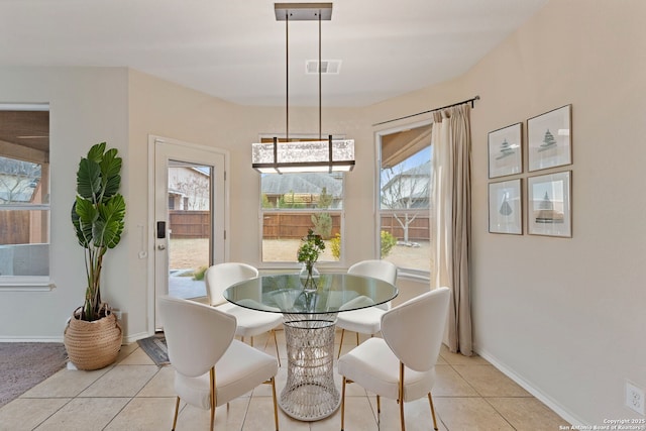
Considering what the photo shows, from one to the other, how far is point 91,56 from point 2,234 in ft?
6.62

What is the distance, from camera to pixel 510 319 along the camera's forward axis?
2.39 meters

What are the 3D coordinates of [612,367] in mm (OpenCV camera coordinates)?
(1590, 838, 1646)

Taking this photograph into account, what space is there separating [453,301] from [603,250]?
1329mm

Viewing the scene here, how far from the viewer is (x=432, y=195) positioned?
3084 mm

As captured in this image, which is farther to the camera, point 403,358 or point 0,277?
point 0,277

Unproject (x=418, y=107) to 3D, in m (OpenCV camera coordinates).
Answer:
(1.05, -1.19, 3.30)

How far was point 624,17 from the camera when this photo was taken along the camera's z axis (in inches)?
61.8

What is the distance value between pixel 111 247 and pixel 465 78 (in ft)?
12.1

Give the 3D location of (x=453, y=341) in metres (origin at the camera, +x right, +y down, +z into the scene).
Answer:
(1.23, 1.19, 2.81)

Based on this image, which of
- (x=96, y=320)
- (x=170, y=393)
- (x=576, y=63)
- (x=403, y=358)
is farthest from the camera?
(x=96, y=320)

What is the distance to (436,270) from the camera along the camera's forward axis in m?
2.98

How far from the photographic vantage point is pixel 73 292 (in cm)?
295

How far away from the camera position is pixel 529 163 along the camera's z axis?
2.18m

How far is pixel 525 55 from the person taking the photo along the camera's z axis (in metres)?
2.23

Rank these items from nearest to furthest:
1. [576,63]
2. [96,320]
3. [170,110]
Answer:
1. [576,63]
2. [96,320]
3. [170,110]

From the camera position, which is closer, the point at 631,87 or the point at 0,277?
the point at 631,87

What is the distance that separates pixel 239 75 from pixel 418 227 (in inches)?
97.9

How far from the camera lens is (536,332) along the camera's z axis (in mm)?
2145

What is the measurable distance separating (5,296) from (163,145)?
2120 millimetres

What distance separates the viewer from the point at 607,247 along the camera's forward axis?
65.8 inches

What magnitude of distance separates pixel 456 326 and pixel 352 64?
2639 mm

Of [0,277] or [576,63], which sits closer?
[576,63]
